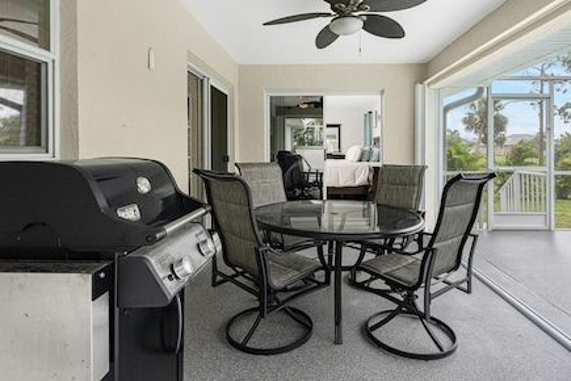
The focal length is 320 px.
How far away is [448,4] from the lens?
8.52 ft

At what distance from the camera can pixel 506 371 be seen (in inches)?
68.3

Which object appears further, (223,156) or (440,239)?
(223,156)

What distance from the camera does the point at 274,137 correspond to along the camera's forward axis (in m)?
5.19

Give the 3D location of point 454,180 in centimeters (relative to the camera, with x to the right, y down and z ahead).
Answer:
(94, -6, 166)

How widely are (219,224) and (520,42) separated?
297cm

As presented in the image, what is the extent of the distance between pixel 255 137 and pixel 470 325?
12.2ft

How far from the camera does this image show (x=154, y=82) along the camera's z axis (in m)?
2.41

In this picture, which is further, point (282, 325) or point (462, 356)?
point (282, 325)

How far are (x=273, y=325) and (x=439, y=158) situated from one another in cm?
361

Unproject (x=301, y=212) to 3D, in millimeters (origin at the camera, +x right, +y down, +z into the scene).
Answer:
(139, 152, 2514)

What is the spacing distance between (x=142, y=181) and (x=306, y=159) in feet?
14.8

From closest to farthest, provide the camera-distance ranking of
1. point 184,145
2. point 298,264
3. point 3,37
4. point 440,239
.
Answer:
point 3,37
point 440,239
point 298,264
point 184,145

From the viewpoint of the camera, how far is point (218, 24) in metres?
3.25

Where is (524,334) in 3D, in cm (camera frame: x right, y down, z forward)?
(157, 93, 205)

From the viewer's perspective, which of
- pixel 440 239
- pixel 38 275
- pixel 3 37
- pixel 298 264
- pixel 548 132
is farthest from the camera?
pixel 548 132

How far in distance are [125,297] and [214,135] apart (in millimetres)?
3642

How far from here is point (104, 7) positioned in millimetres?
1790

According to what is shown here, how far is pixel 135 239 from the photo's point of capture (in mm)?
968

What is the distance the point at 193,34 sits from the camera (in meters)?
3.09

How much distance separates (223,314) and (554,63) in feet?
18.6

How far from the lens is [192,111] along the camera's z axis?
12.6 ft

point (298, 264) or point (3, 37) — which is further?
point (298, 264)
